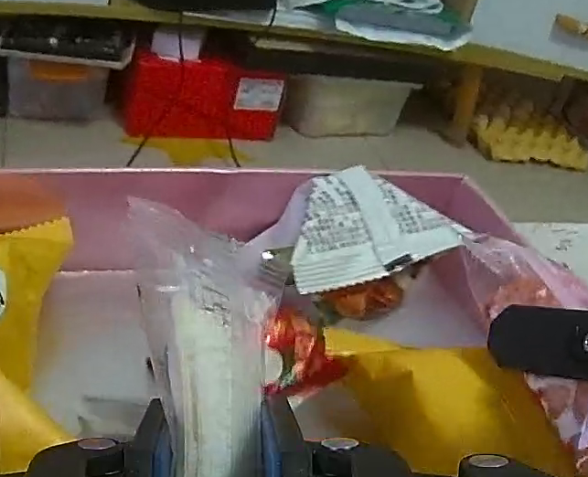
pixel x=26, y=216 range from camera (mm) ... 219
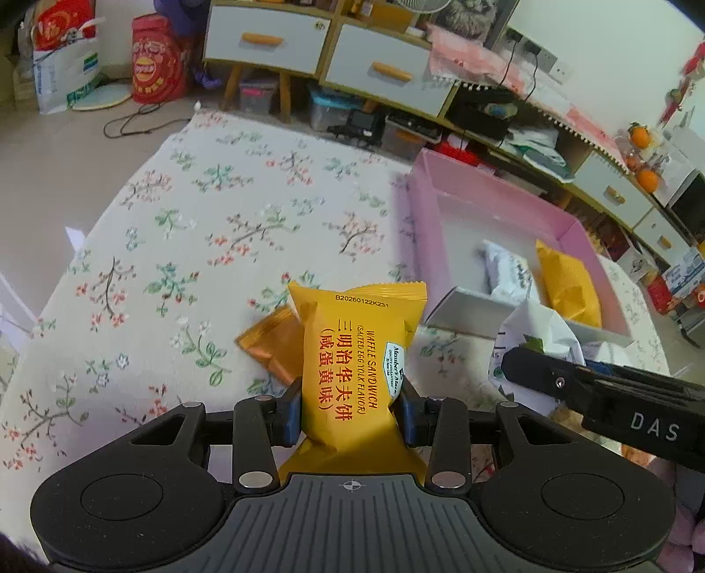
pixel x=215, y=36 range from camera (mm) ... 655
